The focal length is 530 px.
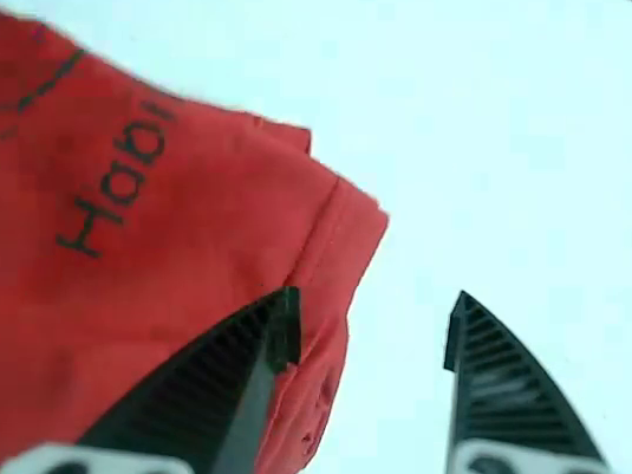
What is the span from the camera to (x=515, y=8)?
31.9 centimetres

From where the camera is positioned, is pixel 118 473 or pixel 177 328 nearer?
pixel 118 473

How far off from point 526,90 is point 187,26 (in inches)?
7.83

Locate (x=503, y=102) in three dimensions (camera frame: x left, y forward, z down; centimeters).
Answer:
(-11.0, 30.7, -7.9)

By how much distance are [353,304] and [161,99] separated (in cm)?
12.7

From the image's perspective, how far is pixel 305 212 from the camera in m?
0.201

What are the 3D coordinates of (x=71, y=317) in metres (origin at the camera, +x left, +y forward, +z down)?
(0.078, 0.174, 0.026)

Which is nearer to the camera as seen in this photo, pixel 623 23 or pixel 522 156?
pixel 522 156

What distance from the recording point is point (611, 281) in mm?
325

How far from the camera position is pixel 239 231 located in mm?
190

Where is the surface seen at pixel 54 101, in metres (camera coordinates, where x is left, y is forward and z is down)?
(0.085, 0.176, -0.044)

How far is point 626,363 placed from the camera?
0.321 meters

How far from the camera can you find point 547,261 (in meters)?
0.307

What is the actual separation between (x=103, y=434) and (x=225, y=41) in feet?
0.649

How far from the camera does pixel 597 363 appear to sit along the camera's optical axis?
311mm

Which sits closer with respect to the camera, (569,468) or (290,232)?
(569,468)

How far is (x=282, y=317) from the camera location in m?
0.122

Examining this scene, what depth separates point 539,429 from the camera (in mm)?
85

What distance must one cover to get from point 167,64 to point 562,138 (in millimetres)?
235

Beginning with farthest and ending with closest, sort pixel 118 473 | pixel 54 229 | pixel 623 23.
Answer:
pixel 623 23
pixel 54 229
pixel 118 473

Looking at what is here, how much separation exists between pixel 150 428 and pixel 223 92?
0.593ft

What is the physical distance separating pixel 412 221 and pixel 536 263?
0.086 metres

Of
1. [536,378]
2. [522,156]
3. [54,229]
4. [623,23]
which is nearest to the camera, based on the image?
[536,378]
